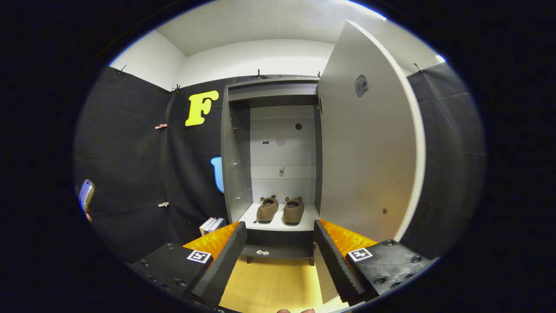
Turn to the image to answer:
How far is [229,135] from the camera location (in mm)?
496

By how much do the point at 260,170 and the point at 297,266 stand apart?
24.49 inches

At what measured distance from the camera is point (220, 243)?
0.093 m

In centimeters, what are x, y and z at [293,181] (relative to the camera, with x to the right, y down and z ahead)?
(6.7, 11.4, 74.4)

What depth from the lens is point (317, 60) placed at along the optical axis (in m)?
0.966

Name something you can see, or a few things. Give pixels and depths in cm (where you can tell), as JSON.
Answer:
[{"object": "cabinet door", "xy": [369, 148]}, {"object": "shoe cabinet", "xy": [236, 157], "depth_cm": 56.1}, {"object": "wooden floor", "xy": [274, 283]}]

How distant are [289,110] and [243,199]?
1.873 ft

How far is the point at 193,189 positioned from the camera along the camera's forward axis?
2.780ft

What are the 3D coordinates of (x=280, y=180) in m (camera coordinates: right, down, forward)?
(-0.002, 0.112, 0.747)

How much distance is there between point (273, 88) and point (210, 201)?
0.879 metres

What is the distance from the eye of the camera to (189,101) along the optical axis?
0.871 m

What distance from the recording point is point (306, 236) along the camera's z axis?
65.7cm

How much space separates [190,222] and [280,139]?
3.156 feet

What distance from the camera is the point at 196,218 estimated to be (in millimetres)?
845

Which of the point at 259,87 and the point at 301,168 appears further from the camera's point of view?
the point at 301,168

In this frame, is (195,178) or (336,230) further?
(195,178)

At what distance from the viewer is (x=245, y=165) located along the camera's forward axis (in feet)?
2.167

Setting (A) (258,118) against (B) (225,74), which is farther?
(B) (225,74)
